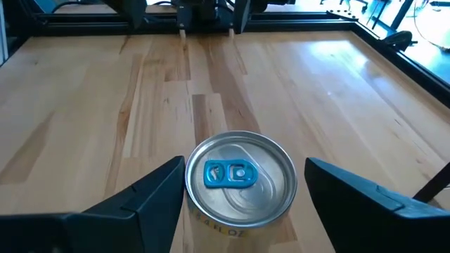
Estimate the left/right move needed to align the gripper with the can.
Left by 0.2in
